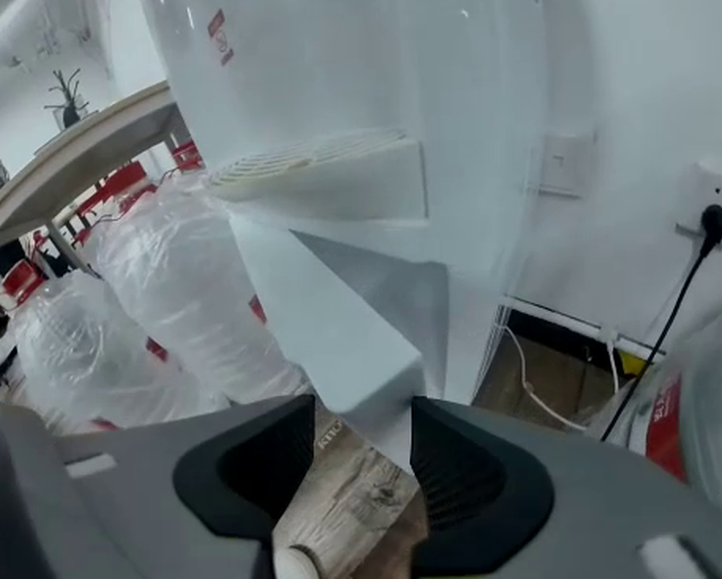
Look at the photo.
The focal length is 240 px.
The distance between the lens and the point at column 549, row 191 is 0.265 meters.
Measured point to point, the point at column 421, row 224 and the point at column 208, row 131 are 0.248 meters apart.
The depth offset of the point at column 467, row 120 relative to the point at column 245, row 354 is -0.346 meters.
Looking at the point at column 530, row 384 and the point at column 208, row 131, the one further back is the point at column 530, row 384.
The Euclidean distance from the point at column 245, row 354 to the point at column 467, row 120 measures 0.461 meters.
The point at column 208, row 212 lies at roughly 0.294 meters from the camera.
